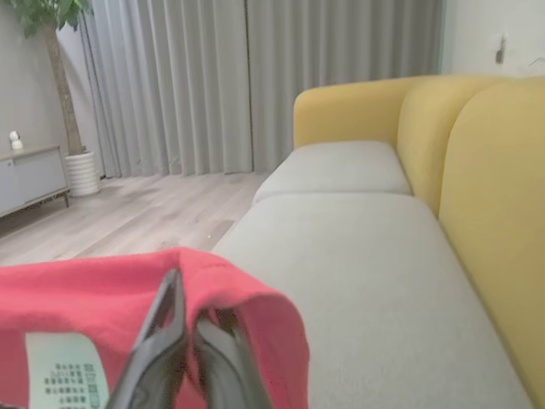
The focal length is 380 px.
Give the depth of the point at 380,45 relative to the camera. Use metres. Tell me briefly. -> 3.31 meters.
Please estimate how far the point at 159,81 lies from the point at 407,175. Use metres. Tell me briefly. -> Looks like 2.68 meters.
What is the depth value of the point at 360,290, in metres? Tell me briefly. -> 0.72 meters, roughly.
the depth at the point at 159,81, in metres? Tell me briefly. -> Around 3.62 meters.
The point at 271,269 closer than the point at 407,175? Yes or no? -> yes
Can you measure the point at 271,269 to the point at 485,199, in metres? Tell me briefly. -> About 0.46 meters, straight-line.
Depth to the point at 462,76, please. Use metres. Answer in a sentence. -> It's about 1.63 meters away.
